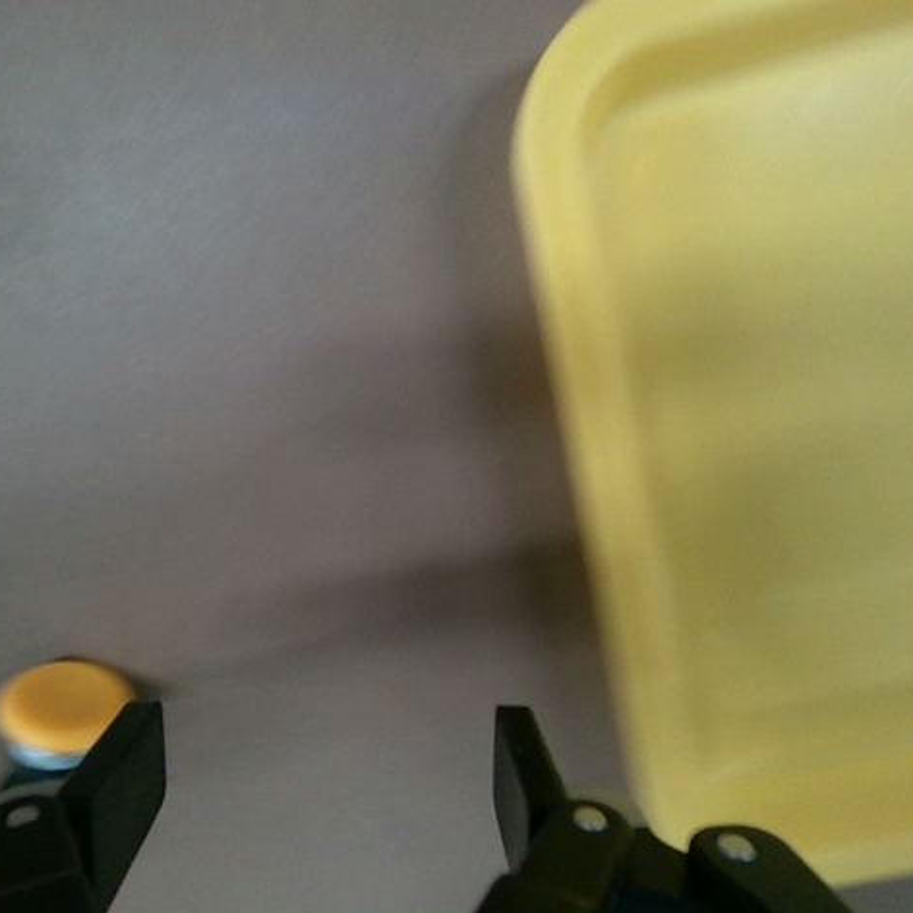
Where is the yellow tray seen at <759, 178> relative to my fingertips, in my own frame in inches?

4.5 right, 5.3 up and 2.2 forward

Which way is the orange-yellow cap seen at <55, 706> from the fingertips, left or right, and how far in inches?

3.5 left

